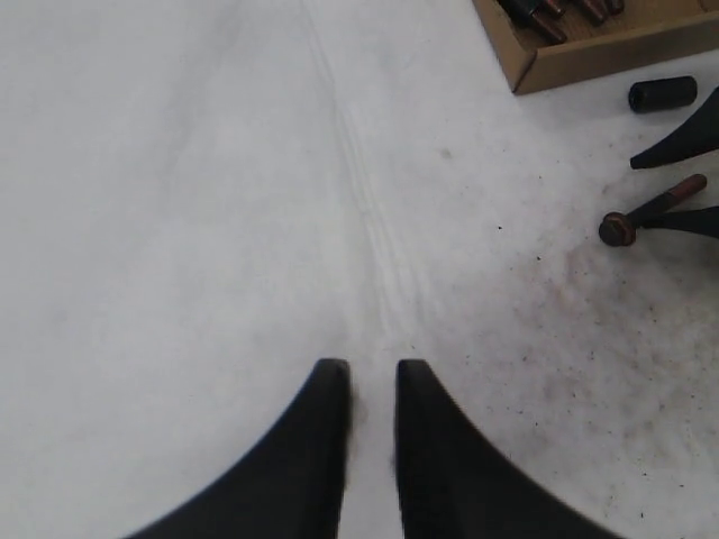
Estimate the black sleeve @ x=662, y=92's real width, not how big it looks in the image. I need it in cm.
Roughly 1.9 cm.
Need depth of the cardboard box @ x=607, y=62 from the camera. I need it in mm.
About 337 mm.
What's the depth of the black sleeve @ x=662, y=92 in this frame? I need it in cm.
Somewhere near 33.0 cm.
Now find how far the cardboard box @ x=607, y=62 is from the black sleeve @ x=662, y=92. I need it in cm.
About 3.6 cm, straight-line.
